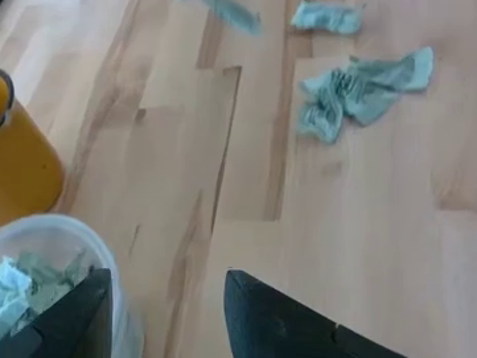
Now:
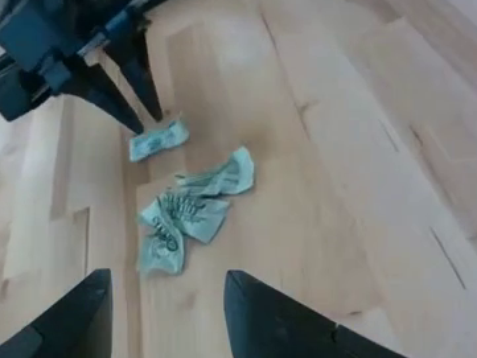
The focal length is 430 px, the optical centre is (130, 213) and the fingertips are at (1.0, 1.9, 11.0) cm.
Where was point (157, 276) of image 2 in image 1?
[309, 140]
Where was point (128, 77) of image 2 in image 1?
out of view
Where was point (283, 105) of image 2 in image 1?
out of view
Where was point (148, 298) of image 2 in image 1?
[296, 153]
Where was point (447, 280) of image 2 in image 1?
out of view
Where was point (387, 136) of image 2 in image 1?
out of view
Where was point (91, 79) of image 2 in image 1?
out of view
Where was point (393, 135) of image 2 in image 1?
out of view
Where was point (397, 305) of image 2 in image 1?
out of view
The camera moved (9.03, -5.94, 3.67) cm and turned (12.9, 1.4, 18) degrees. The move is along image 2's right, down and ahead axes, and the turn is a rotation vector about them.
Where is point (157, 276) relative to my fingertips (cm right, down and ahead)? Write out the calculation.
Match in image 1: (309, 140)
Lens distortion: small
With the camera's turn undone = (309, 140) rotated by (-12.9, -1.4, -18) degrees = (277, 188)
Shift in x = 277 - 157 = 120 px
Pixels from centre = 277 - 130 = 147 px
Depth = (focal length * move right - pixels from centre * move ahead) / shift = (430 * 9.03 - 147 * 3.67) / 120 = (3882.9 - 539.49) / 120 = 3343.41 / 120 = 27.9 cm
Right of the camera = (x - centre x) * depth / focal length = (157 - 130) * 27.9 / 430 = 1.8 cm
Down from the camera = (y - centre y) * depth / focal length = (276 - 213) * 27.9 / 430 = 4.1 cm
Offset = (right, down, depth) - fingertips = (1.8, 4.1, 27.9) - (1.0, 1.9, 11.0) = (0.8, 2.2, 16.9) cm
Between the fingers? no
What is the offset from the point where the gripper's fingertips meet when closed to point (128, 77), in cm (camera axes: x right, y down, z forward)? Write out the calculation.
Match in image 1: out of view, so can't triangulate
Depth by eye: about 33.5 cm
Right of the camera = (x - centre x) * depth / focal length = (128 - 130) * 33.5 / 430 = -0.2 cm
Down from the camera = (y - centre y) * depth / focal length = (77 - 213) * 33.5 / 430 = -10.6 cm
Offset = (right, down, depth) - fingertips = (-0.2, -10.6, 33.5) - (1.0, 1.9, 11.0) = (-1.2, -12.5, 22.5) cm
Between the fingers? no
